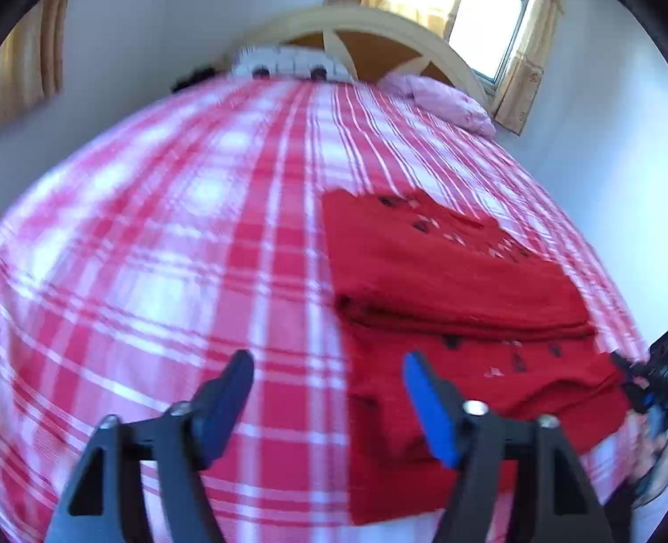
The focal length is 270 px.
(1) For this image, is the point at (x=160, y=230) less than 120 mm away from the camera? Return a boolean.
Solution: false
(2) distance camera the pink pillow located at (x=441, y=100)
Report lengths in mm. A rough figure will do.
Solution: 1064
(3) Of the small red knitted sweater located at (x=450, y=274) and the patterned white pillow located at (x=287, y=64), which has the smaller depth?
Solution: small red knitted sweater
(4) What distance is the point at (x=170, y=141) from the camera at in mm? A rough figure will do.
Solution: 361
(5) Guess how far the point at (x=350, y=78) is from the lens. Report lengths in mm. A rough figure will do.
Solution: 1089
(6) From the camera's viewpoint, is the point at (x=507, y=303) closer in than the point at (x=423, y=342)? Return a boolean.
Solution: false
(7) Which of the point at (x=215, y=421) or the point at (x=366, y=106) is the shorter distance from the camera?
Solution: point at (x=215, y=421)
